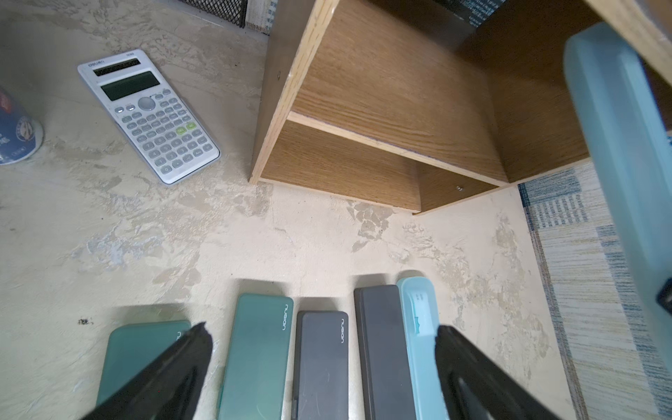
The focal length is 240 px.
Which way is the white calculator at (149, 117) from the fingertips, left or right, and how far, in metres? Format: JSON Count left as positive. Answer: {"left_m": 0.218}
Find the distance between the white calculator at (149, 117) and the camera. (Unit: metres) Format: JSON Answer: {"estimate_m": 0.292}
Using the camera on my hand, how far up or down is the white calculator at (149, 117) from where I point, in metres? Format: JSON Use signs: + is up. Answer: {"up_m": 0.047}
